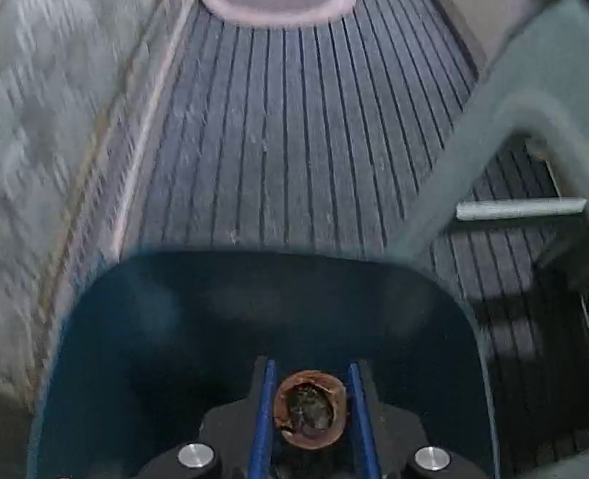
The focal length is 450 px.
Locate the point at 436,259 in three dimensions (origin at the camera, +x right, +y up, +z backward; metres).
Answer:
(0.189, -0.025, -0.574)

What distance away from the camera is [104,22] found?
0.47 meters

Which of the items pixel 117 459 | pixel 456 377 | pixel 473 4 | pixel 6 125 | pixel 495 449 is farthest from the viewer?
pixel 473 4

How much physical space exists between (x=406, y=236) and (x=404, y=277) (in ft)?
0.38

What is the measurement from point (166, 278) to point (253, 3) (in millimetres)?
884

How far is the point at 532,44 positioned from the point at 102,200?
0.46 m

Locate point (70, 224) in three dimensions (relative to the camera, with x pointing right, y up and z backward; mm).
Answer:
(-231, 18, -418)

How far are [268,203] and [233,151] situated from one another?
113mm

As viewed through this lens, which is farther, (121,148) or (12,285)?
(121,148)

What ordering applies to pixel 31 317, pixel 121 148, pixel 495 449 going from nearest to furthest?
1. pixel 495 449
2. pixel 31 317
3. pixel 121 148

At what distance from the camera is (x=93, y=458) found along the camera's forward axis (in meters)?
0.22

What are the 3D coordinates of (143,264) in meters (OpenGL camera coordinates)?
(-0.085, -0.013, -0.239)

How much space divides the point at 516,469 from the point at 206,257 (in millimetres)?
444

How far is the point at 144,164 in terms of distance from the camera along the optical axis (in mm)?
616

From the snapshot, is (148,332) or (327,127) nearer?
(148,332)

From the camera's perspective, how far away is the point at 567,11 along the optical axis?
162 millimetres

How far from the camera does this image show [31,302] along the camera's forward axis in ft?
1.11

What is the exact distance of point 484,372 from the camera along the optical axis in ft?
0.66

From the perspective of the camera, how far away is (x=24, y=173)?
1.071ft

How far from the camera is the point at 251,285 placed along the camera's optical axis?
26.3cm

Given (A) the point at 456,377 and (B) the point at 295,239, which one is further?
(B) the point at 295,239

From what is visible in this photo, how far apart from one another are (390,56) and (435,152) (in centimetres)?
27.5

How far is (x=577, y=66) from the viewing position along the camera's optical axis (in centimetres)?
16.2
